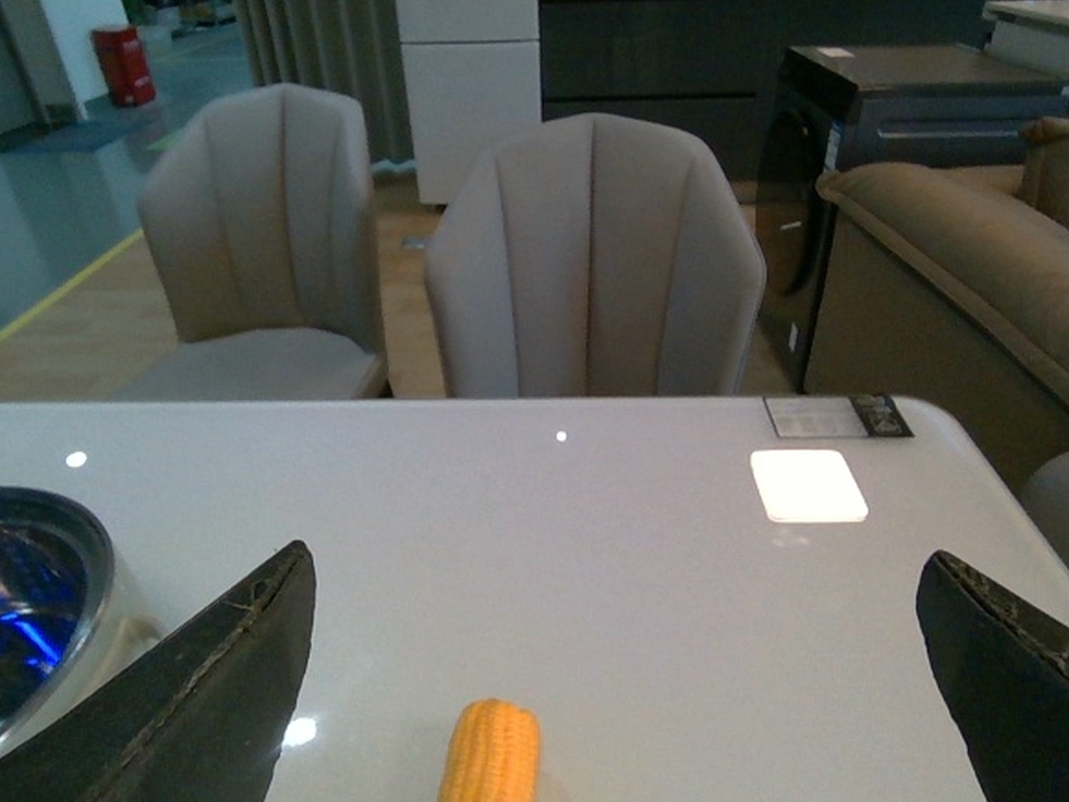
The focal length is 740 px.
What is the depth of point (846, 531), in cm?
62.5
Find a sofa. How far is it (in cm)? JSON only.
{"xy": [970, 290], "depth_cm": 122.0}
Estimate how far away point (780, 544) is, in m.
0.612
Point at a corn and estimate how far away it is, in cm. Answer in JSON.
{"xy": [485, 769], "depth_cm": 37.8}
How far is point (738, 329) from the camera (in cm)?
105.5
